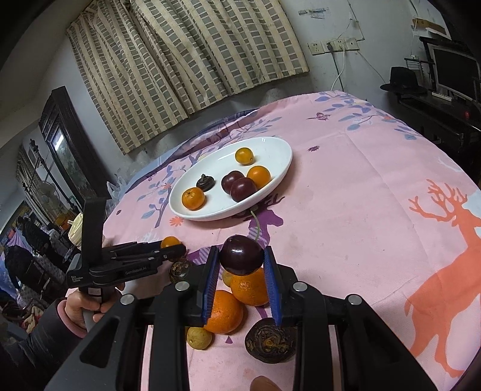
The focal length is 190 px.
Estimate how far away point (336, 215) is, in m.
0.203
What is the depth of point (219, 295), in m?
0.156
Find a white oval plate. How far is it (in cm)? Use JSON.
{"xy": [273, 154], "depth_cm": 36.7}
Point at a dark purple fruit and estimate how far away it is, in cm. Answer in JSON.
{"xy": [241, 257], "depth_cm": 11.5}
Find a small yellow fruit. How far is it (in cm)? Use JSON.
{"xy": [199, 338], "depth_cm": 13.9}
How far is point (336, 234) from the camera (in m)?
0.186
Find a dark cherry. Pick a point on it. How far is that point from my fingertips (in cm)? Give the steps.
Where the fingertips would meet: pixel (243, 256), depth ≈ 12.9 cm
Dark cherry: pixel (243, 188), depth ≈ 26.0 cm
Ahead = object depth − fingertip depth = 26.0 − 12.9 = 13.1 cm
Right of the fingertips ≈ 0.1 cm
Down from the fingertips ≈ -6.0 cm
Distance = √(ahead² + right² + down²) = √(13.1² + 0.1² + (-6.0)²) = 14.4 cm
